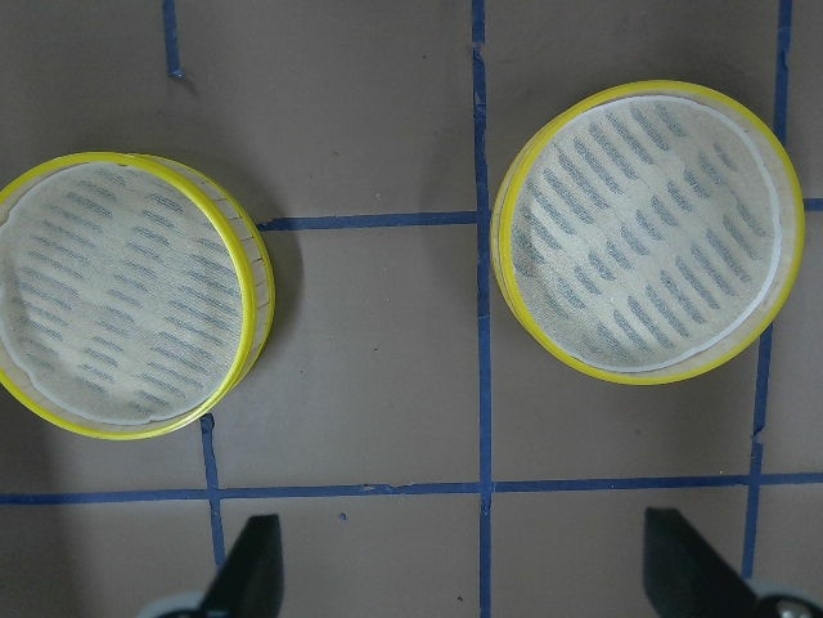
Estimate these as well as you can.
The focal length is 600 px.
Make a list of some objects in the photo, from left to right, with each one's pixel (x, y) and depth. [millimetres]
- yellow round basket: [136, 292], 481 mm
- yellow round basket: [648, 232], 470 mm

